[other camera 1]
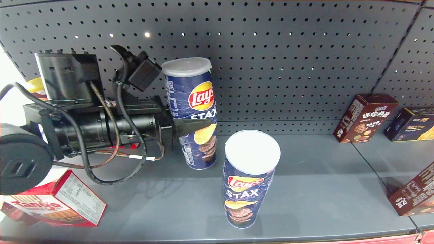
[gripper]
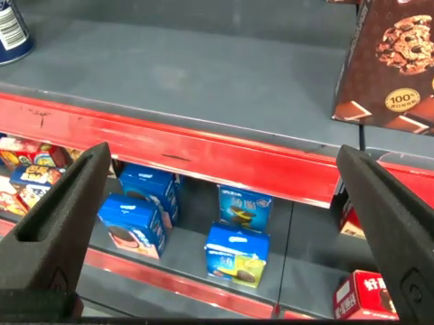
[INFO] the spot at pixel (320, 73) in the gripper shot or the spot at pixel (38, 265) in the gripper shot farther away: The spot at pixel (320, 73) in the gripper shot.
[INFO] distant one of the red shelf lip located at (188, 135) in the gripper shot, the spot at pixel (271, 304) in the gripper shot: The spot at pixel (271, 304) in the gripper shot.
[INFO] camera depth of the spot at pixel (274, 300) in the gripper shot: 54.3 cm.
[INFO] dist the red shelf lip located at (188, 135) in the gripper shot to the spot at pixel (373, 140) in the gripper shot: 13.6 cm.
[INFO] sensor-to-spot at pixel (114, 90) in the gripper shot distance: 26.6 cm.
